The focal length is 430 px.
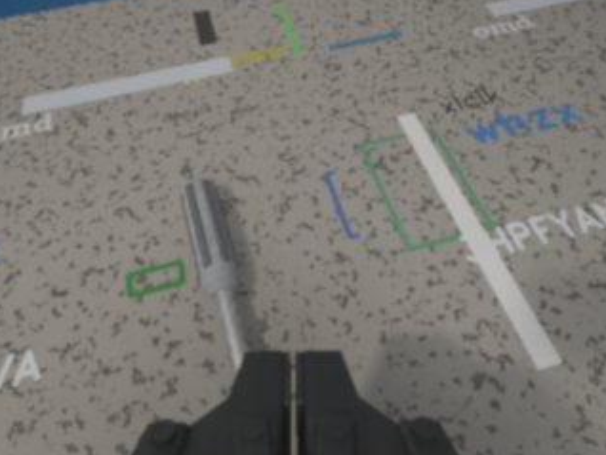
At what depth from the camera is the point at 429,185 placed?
214 mm

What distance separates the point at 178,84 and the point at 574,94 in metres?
0.229

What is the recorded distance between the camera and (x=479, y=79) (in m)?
0.251

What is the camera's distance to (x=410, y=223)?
0.666 feet

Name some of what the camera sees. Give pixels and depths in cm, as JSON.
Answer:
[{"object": "screwdriver", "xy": [214, 259], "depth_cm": 17.8}]

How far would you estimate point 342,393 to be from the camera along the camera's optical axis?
0.088 m

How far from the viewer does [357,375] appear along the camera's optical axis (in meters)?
0.170

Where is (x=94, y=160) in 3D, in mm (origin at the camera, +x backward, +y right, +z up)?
(-229, -113, 37)

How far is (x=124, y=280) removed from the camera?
7.58 inches

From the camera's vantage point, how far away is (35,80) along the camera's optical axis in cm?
26.4

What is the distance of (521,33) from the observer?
272 millimetres

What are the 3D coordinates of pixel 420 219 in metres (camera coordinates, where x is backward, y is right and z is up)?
(-0.204, 0.054, 0.004)

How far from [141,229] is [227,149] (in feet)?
0.200
